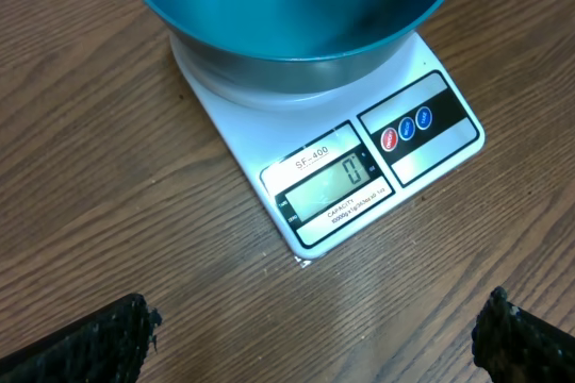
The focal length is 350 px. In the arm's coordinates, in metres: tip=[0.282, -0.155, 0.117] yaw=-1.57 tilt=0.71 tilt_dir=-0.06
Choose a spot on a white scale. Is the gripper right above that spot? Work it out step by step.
White scale: pixel (339, 149)
Spot straight below the gripper: (307, 296)
Error right in the image ≈ 0.018 m
Error up in the image ≈ 0.090 m
Image right, in the arm's axes = (cos(yaw), sin(yaw)) = (cos(-1.57), sin(-1.57)) = (0.001, -1.000)
Image up, in the arm's axes = (-sin(yaw), cos(yaw)) = (1.000, 0.001)
Move = error right × image right + error up × image up = 0.018 × (0.001, -1.000) + 0.090 × (1.000, 0.001) = (0.090, -0.018) m
New position = tip + move = (0.282, -0.155) + (0.090, -0.018) = (0.372, -0.173) m
Distance to move = √(0.090² + (-0.018)²) = 0.092 m
Lined up (within 0.02 m)? 0.092 ≥ 0.02, so no
